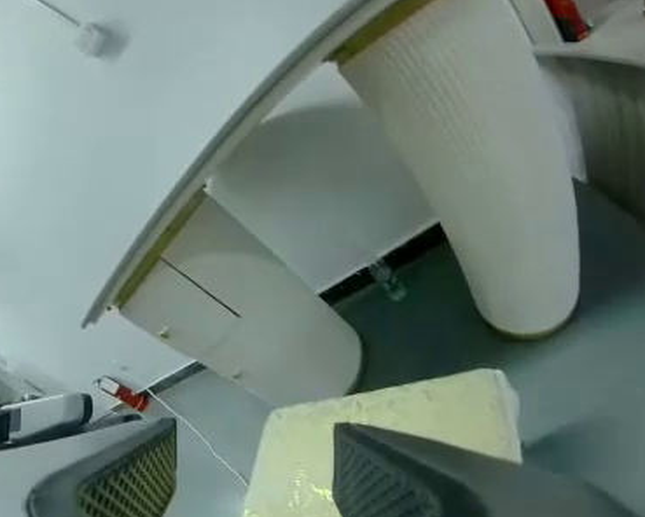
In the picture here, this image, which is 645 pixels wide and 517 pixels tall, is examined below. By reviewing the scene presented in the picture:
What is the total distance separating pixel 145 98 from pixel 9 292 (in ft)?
5.64

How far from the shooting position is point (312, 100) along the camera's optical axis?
73.3 centimetres

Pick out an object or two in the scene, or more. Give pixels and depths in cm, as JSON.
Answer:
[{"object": "stool", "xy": [385, 416], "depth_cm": 28.4}]

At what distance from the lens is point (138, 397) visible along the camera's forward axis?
5.183ft

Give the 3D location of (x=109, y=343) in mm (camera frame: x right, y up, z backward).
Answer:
(-1350, -524, -1266)

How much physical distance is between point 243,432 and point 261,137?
1.11 meters

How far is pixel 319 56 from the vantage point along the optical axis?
261mm

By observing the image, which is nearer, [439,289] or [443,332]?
[443,332]

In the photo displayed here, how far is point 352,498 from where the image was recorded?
0.07 metres

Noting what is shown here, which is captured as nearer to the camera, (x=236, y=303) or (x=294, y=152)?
(x=236, y=303)

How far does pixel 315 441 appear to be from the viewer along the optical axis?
30.7 cm

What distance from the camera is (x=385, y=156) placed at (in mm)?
835

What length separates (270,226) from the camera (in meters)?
0.93

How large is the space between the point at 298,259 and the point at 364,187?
0.35 metres

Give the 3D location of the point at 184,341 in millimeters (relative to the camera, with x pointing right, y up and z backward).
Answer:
(-306, -185, -515)

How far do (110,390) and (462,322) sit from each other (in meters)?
2.27

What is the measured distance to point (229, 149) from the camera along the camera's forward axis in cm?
32.3
